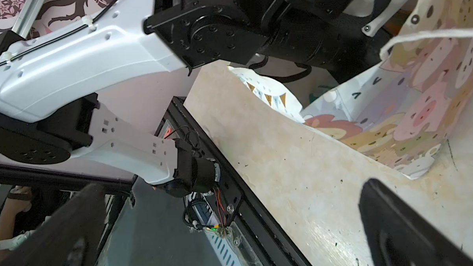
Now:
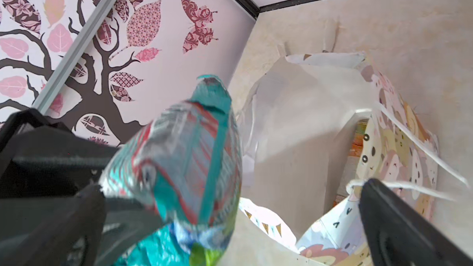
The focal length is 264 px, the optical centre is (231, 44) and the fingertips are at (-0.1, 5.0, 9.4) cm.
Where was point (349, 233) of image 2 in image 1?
[370, 107]
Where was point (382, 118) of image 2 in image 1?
out of view
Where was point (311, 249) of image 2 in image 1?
[319, 118]
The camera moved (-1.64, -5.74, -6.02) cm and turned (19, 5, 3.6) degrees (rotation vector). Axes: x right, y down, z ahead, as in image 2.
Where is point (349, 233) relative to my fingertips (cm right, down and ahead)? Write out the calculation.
In image 1: (370, 107)
Lens distortion: small, but non-square pixels can throw off triangulation
Estimated depth ≈ 22.8 cm
Right of the camera ≈ 10.2 cm
Down from the camera ≈ 15.4 cm
From the fingertips = (right, down, depth) − fingertips = (10.2, 15.4, 22.8) − (-0.1, 5.0, 9.4) = (10.3, 10.4, 13.4) cm
Between the fingers? no
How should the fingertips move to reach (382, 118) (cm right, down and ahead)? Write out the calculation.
In image 1: out of view, so can't triangulate
Estimated depth ≈ 25.5 cm
Right of the camera ≈ 14.6 cm
Down from the camera ≈ 6.8 cm
From the fingertips = (right, down, depth) − fingertips = (14.6, 6.8, 25.5) − (-0.1, 5.0, 9.4) = (14.7, 1.8, 16.1) cm
Between the fingers? no
